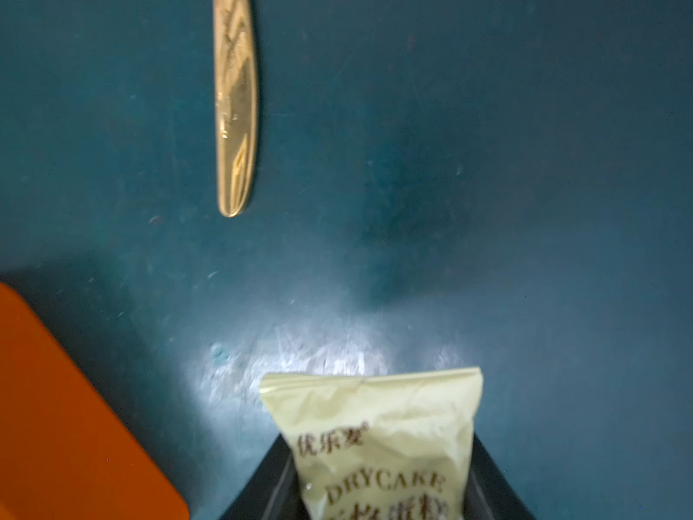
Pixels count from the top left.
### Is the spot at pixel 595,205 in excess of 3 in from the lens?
yep

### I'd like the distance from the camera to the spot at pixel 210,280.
I'd estimate 159 mm.

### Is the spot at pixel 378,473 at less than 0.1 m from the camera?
yep

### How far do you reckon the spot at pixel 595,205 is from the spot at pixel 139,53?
approx 225 mm

